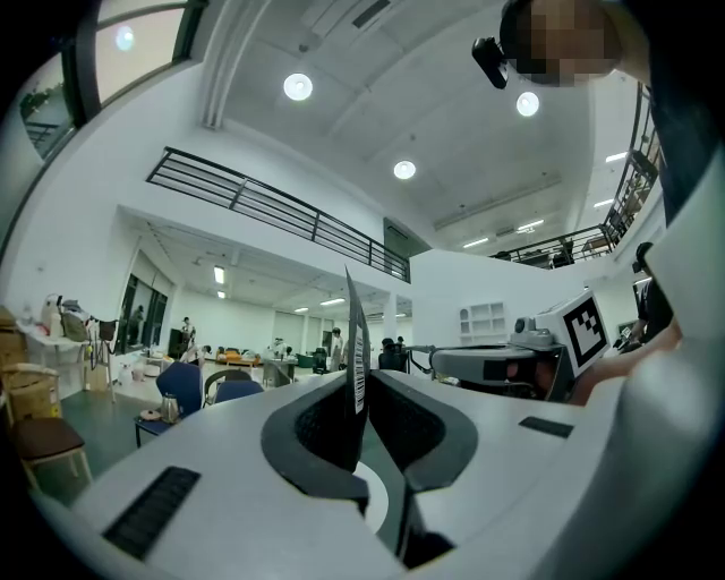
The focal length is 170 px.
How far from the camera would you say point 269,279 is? roughly 170.3 inches
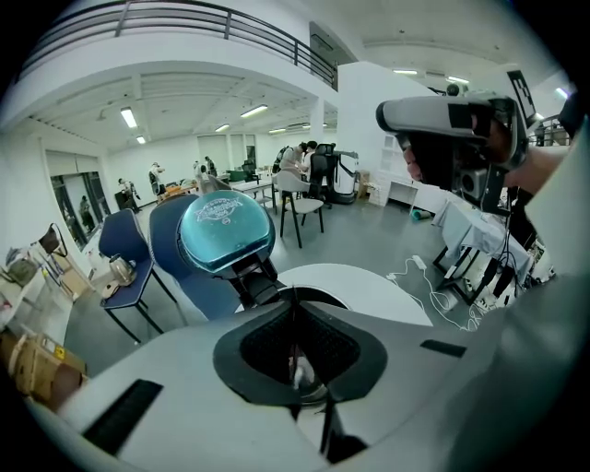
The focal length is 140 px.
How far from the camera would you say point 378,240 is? roughly 74.6 inches
